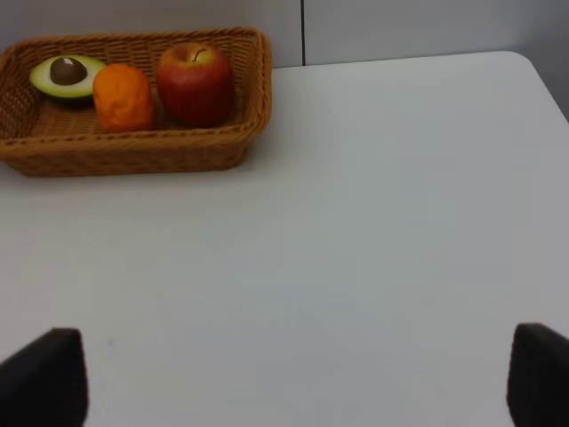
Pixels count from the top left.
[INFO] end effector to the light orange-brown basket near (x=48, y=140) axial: 38.7 cm
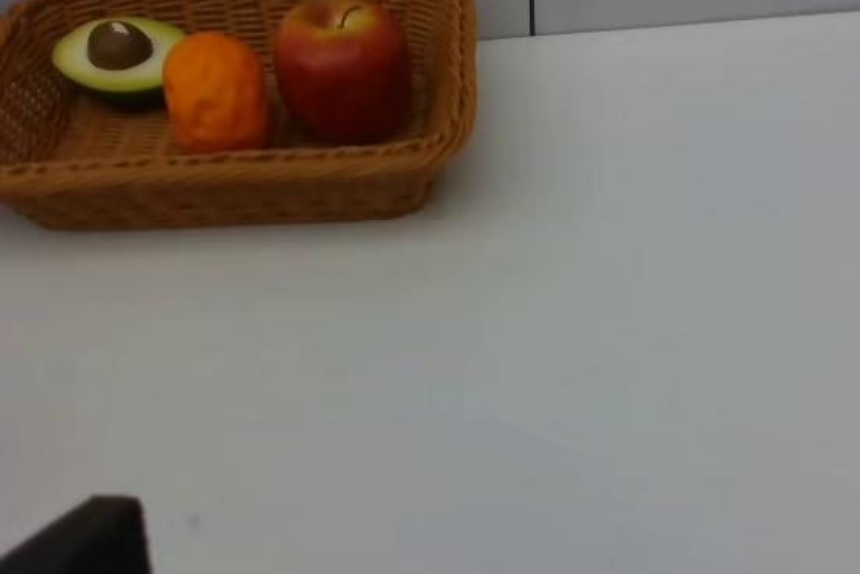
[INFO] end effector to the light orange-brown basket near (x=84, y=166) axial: 38.8 cm
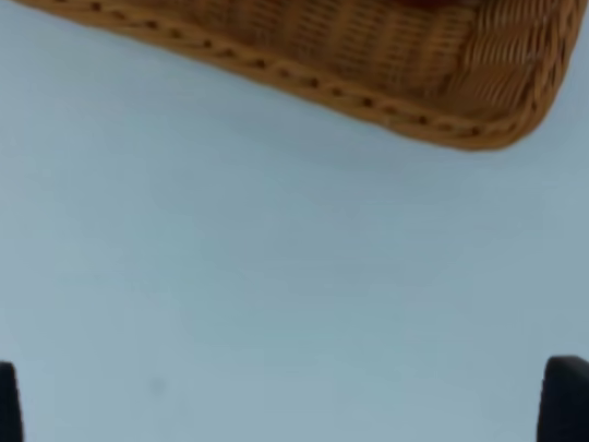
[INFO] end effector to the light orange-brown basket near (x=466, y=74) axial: 24.5 cm
